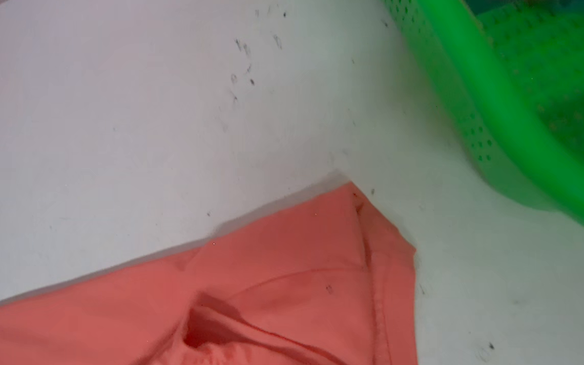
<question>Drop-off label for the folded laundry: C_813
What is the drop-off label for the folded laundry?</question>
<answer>C_813</answer>
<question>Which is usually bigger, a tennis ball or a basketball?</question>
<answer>A basketball</answer>
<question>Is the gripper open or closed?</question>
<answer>No part of the gripper can be seen in this photo, so I can't tell whether it is open or closed.</answer>
<question>distance from camera to the green basket seen at 558,172? Roughly is fine.</question>
<answer>approximately 5 inches</answer>
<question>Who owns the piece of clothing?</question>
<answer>The photo can't tell us that.</answer>
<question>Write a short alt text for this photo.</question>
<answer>A coral-coloured piece of clothing lies on a marked white surface near a green plastic basket.</answer>
